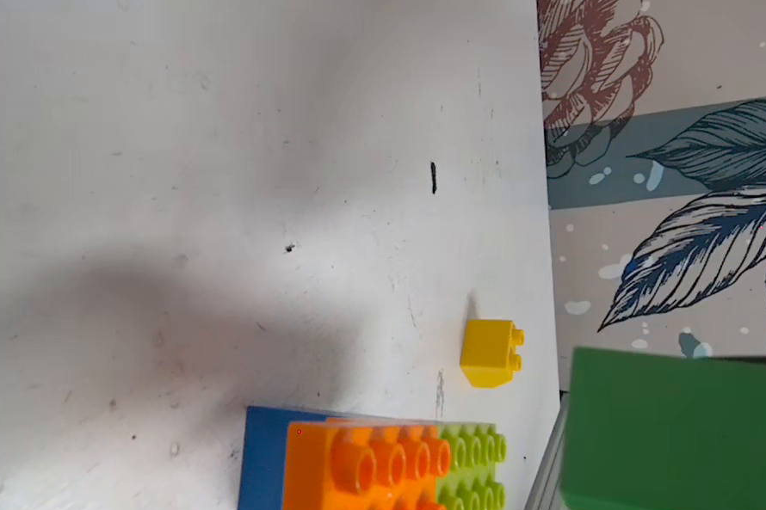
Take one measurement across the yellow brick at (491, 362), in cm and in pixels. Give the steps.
True size ≈ 4.3 cm
Endpoints: (489, 389), (495, 319)
Size in pixels = sqrt((495 - 489)^2 + (389 - 319)^2) = 70 px
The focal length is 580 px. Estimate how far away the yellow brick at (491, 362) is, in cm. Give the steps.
Depth = focal length * true size / size in pixels = 580 * 4.3 / 70 = 35.6 cm
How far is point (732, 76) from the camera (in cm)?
56.6
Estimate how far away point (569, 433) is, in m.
0.123
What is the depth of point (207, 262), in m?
0.169
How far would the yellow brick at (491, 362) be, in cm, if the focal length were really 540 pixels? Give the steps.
Depth = focal length * true size / size in pixels = 540 * 4.3 / 70 = 33.2 cm
